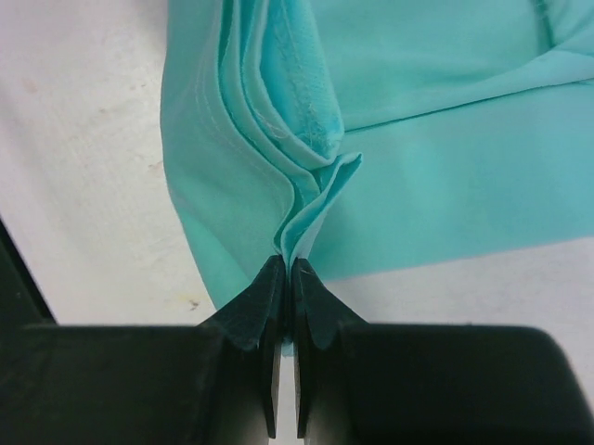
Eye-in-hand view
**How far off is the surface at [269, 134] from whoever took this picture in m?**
0.130

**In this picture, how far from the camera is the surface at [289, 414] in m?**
0.273

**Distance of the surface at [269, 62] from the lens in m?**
0.125

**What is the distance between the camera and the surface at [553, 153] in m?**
0.229

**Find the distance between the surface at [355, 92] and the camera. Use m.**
0.227

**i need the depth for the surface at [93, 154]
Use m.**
0.252

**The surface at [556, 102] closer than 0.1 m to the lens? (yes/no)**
no

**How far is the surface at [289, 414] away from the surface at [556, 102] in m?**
0.280

